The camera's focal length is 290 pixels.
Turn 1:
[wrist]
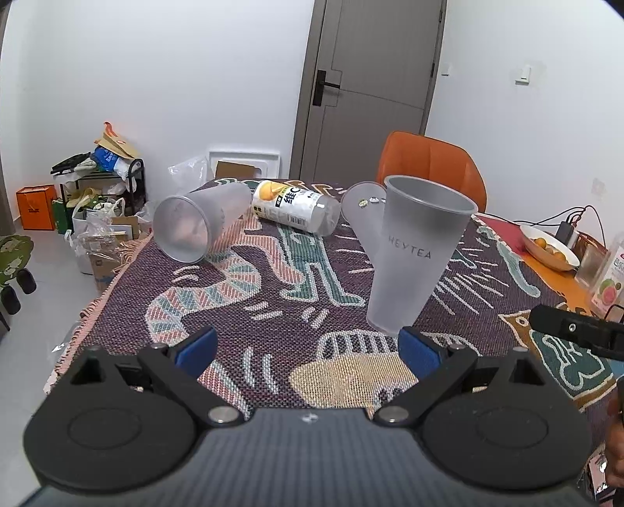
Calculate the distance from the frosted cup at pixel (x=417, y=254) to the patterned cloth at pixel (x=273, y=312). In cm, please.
15.3

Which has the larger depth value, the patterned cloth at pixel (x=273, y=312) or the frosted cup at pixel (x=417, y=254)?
patterned cloth

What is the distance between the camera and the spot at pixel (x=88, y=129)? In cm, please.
140.3

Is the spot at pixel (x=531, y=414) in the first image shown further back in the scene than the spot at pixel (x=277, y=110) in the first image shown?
no

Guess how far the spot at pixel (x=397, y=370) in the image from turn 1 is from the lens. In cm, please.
24.9

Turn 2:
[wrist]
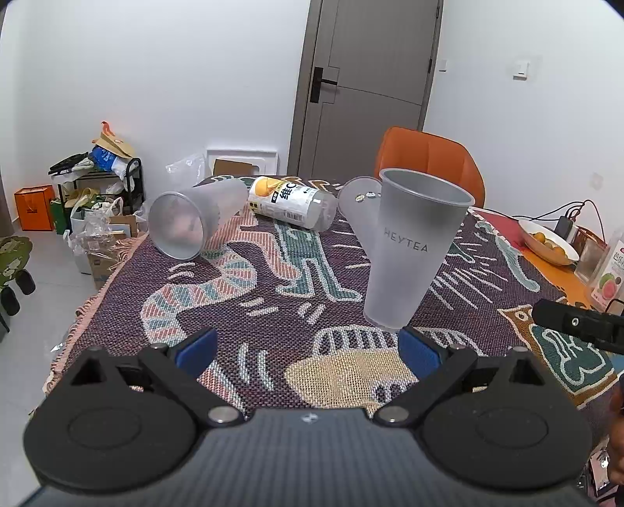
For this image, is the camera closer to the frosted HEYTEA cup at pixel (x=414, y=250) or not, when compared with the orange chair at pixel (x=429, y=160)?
yes

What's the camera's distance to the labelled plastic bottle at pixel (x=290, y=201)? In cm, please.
41.4

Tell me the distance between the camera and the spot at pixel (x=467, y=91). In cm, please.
122.7

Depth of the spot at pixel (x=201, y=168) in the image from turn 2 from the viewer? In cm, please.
158.1

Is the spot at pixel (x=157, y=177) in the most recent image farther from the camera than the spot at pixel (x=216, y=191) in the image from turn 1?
yes

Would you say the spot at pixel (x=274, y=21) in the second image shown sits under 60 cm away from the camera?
no

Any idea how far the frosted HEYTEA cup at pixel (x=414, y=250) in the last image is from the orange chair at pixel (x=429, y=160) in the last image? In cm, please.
88.9

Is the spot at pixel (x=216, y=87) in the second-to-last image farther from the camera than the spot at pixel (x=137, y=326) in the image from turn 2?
yes

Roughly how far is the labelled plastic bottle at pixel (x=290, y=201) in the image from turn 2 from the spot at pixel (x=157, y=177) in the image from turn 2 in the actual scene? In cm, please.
167.8

